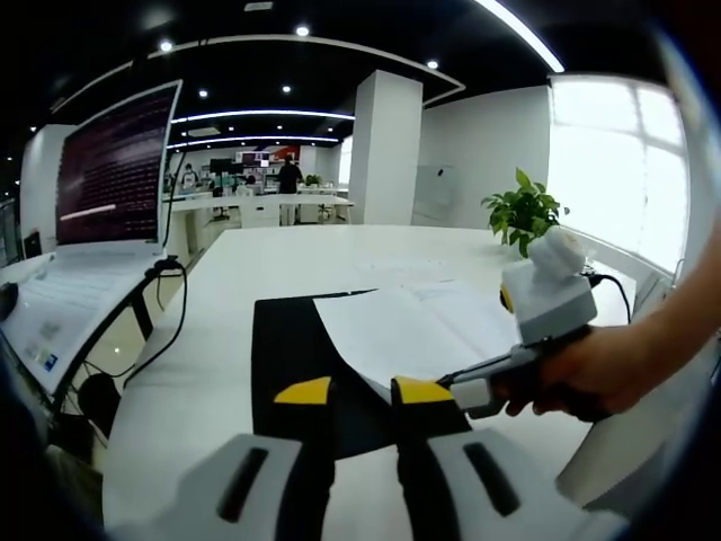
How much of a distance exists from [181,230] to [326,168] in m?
5.18

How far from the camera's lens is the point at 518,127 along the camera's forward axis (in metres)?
2.04

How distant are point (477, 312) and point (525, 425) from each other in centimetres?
24.6

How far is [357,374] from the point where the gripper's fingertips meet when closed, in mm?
170

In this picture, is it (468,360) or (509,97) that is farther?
(509,97)

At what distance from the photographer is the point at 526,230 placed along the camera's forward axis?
0.77m

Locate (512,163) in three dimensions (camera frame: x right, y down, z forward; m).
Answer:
(1.808, -1.293, 2.254)

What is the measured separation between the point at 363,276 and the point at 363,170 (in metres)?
2.59

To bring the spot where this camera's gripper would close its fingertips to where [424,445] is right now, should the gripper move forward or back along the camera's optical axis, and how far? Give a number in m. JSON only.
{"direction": "back", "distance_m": 0.058}

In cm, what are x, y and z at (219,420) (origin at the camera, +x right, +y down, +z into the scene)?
(-14.8, 15.5, 17.4)

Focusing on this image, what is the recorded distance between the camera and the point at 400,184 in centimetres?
295.5

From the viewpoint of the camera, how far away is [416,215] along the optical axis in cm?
400.0

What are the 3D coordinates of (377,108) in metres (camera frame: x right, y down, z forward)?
(0.184, -2.009, 2.451)

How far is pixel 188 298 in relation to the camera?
1.266ft

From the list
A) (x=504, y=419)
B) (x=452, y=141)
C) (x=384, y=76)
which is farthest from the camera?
(x=452, y=141)

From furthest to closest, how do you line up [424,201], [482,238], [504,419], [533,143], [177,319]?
1. [424,201]
2. [533,143]
3. [482,238]
4. [177,319]
5. [504,419]

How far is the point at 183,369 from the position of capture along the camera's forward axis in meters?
0.22

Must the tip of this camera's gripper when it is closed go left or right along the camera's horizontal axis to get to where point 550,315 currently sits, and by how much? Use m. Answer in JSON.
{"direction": "right", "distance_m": 0.116}

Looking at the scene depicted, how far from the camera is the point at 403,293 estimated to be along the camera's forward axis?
0.47 m

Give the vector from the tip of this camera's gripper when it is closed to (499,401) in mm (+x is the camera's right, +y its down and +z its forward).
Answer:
(93, 35, 13)

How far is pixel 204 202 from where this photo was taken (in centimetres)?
219.5

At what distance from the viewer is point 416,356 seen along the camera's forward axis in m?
0.30

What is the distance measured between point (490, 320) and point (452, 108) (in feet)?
13.03

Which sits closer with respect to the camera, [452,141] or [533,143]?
[533,143]

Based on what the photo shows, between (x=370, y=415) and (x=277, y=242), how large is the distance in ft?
2.29

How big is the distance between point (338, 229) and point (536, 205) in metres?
0.89
